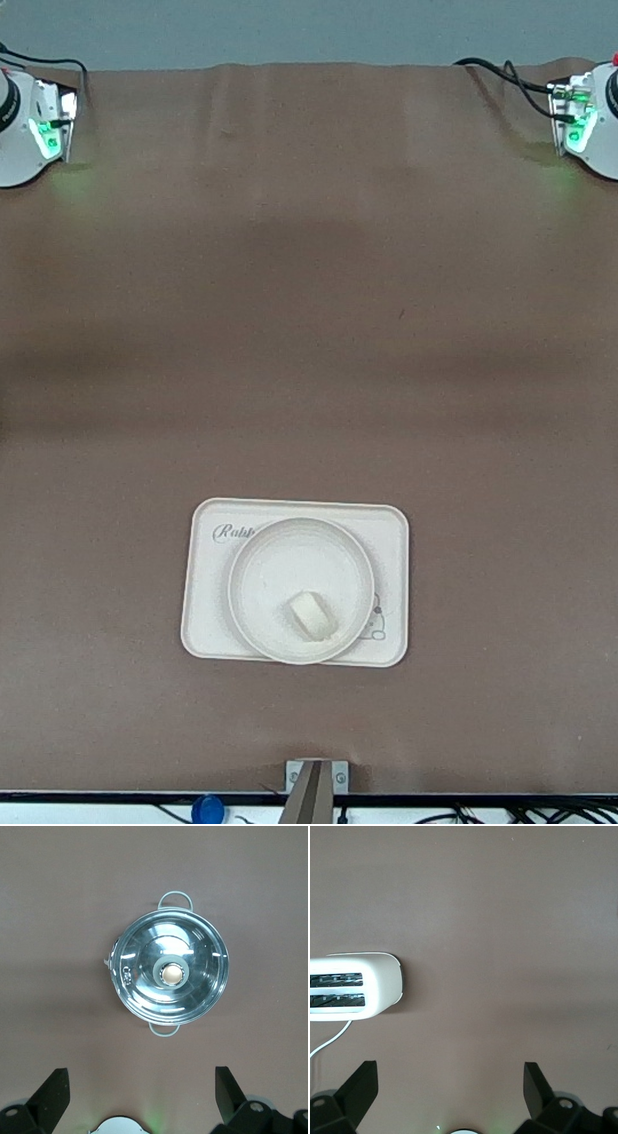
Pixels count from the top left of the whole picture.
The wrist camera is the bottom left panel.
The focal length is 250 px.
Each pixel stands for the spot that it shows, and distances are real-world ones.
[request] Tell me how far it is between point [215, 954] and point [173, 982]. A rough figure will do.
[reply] 13 cm
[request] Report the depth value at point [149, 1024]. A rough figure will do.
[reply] 64 cm
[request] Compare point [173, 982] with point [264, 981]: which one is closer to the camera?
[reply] point [173, 982]
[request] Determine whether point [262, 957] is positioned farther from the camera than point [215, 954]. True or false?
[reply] true
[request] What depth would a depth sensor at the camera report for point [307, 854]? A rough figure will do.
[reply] 59 cm
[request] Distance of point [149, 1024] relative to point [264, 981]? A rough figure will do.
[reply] 33 cm
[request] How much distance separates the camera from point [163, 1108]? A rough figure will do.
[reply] 73 cm
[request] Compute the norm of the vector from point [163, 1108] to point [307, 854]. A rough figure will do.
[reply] 78 cm
